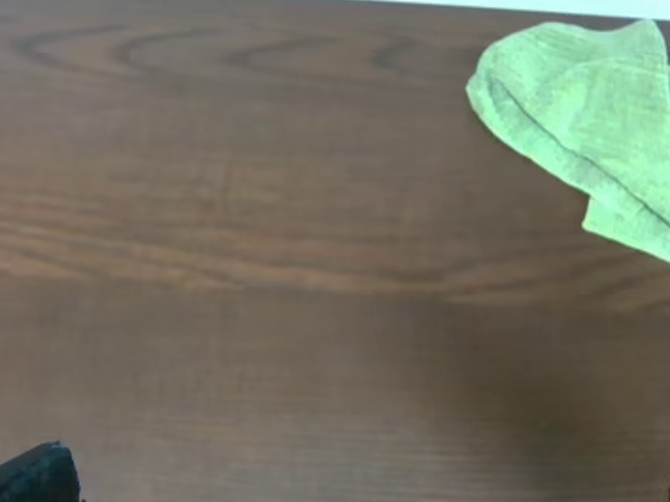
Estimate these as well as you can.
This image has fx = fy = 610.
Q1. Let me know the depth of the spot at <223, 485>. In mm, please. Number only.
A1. 360

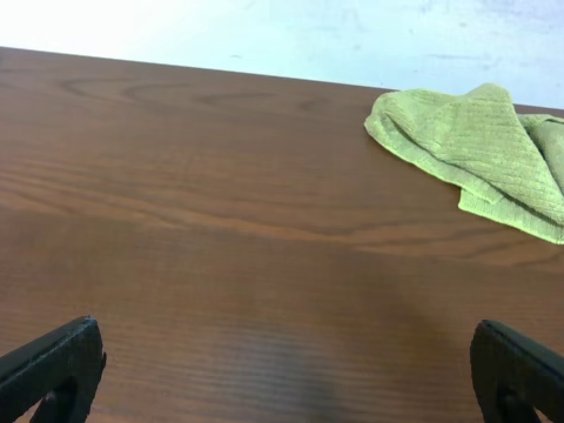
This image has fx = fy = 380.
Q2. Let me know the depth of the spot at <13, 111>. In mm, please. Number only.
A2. 458

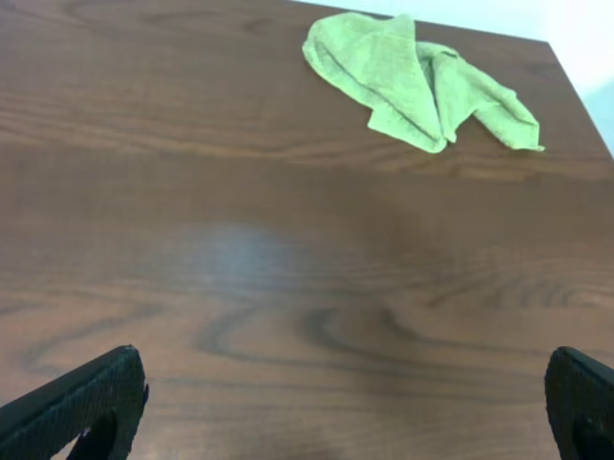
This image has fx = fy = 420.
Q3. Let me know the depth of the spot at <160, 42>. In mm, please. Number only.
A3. 572

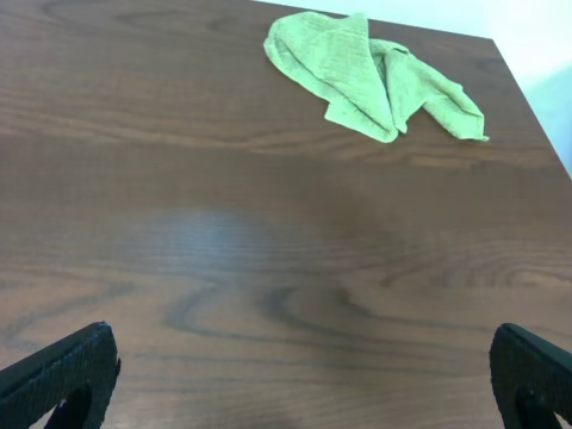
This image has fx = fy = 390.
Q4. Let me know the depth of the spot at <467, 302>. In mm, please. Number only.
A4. 436

